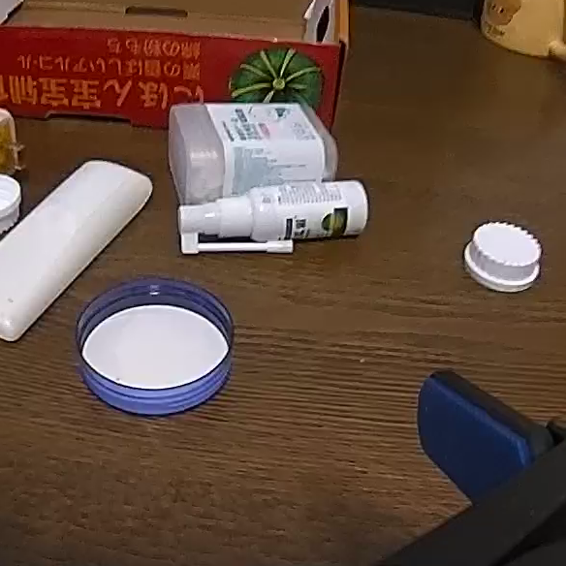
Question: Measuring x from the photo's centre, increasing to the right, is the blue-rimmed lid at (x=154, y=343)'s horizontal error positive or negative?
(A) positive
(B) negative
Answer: B

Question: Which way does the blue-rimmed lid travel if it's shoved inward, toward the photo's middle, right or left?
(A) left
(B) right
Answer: B

